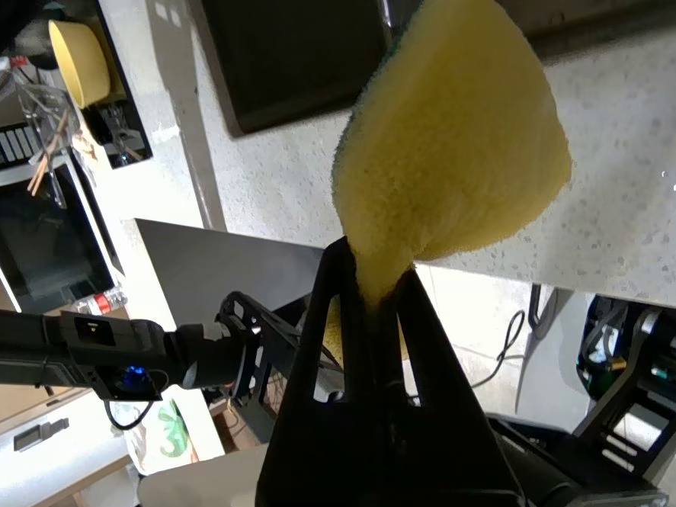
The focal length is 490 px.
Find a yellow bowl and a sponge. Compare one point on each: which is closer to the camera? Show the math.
Yellow bowl: at (83, 67), depth ≈ 69.9 cm
Sponge: at (453, 162), depth ≈ 10.3 cm
Depths: 10.3 < 69.9
Answer: sponge
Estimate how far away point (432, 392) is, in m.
0.089
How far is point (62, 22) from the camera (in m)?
0.687
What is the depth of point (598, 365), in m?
0.924
